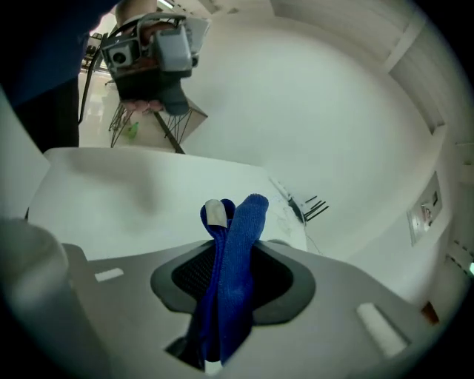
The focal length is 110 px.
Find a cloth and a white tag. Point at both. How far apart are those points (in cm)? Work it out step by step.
Cloth: at (240, 237), depth: about 8.6 cm
White tag: at (215, 213), depth: about 10.4 cm
Offset across the image: about 2.8 cm
Depth offset = 10.4 - 8.6 = 1.8 cm
Total distance = sqrt(offset across the image^2 + depth offset^2) = sqrt(2.8^2 + 1.8^2) = 3.3 cm
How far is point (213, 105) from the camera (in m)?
1.17
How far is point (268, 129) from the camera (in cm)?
96.2
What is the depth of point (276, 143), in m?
0.95
